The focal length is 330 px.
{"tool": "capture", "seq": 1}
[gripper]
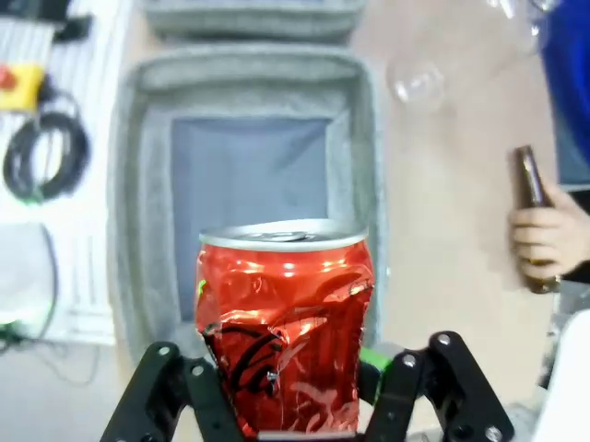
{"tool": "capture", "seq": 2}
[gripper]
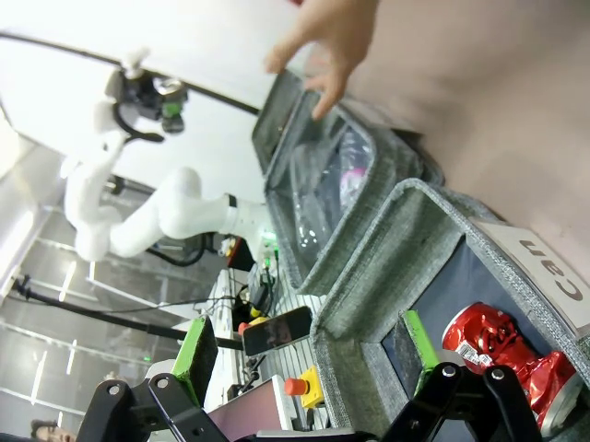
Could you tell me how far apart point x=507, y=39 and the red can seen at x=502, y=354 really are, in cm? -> 33.8 cm.
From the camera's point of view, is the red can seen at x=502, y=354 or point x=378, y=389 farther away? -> Point x=378, y=389.
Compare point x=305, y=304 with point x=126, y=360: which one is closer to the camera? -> Point x=305, y=304.
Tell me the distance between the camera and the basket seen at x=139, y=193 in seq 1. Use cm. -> 30.9 cm.
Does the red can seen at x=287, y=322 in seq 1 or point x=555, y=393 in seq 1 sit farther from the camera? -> Point x=555, y=393 in seq 1.
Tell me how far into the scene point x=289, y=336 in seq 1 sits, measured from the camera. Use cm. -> 10.2 cm.
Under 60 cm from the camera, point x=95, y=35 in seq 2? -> No.
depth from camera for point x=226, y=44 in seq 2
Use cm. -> 119.4 cm.
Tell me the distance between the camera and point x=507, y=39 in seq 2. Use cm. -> 28.8 cm.
